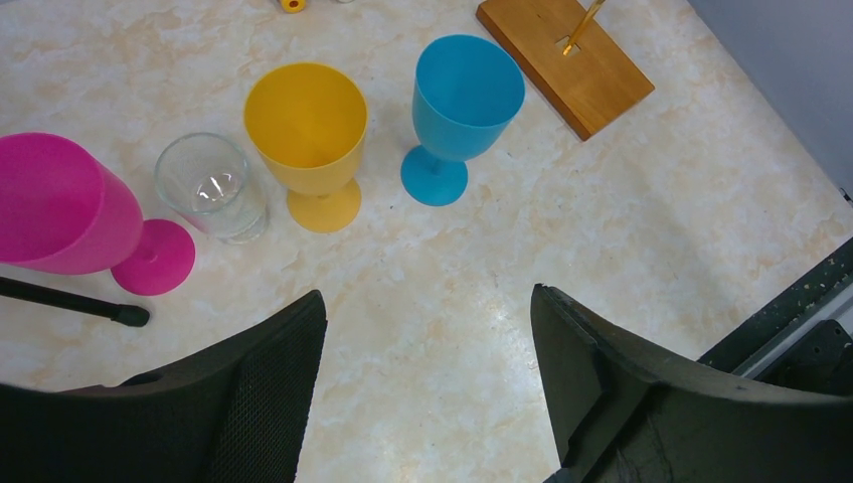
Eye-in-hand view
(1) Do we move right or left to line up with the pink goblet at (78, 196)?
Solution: left
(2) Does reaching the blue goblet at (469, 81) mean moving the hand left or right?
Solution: right
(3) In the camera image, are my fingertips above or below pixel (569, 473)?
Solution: above
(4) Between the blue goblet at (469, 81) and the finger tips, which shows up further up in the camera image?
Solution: the blue goblet at (469, 81)
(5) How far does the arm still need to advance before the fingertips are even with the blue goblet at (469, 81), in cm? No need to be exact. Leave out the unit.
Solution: 27
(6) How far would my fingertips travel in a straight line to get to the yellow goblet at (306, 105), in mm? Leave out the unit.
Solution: 247
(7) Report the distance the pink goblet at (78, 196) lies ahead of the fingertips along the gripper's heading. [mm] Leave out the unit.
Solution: 140
